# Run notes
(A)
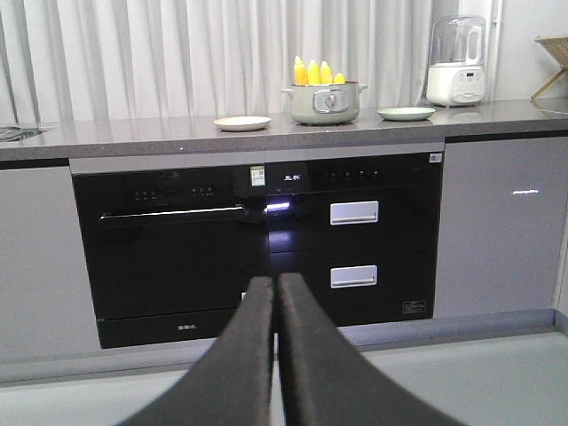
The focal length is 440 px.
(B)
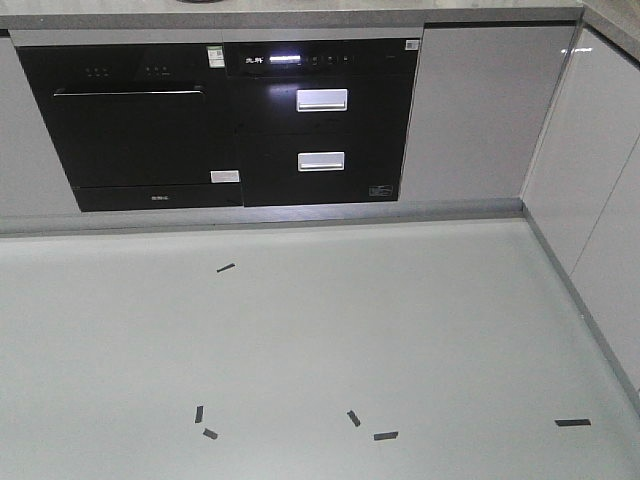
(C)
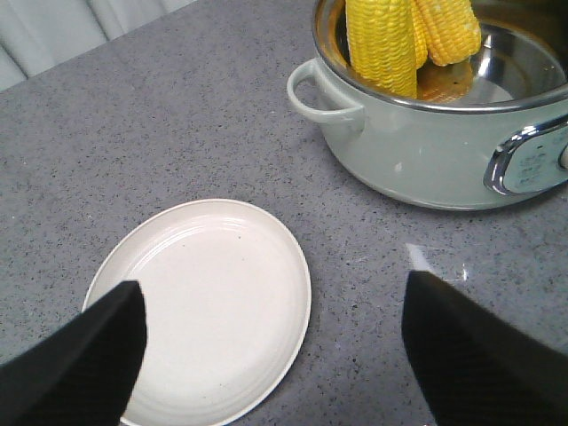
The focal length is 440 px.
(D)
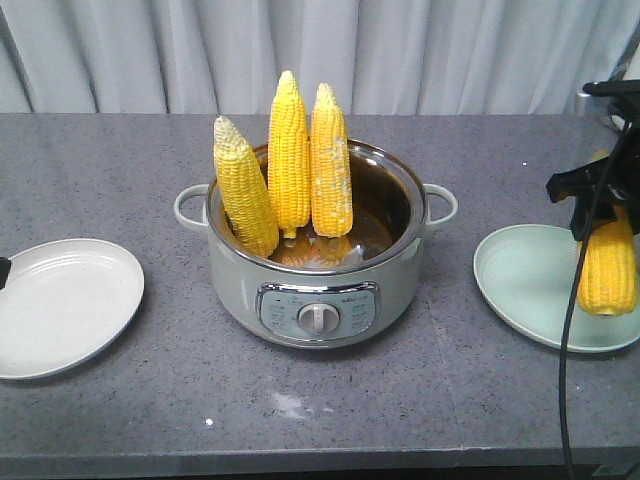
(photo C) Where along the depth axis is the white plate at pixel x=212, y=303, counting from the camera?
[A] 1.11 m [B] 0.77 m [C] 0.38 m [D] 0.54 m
C
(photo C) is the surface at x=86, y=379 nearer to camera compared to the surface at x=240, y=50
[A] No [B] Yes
B
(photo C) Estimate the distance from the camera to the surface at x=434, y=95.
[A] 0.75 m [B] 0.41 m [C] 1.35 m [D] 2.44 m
B
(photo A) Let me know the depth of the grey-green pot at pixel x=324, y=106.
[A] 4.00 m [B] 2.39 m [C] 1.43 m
C
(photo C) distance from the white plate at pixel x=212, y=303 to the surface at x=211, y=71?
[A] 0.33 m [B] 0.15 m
A
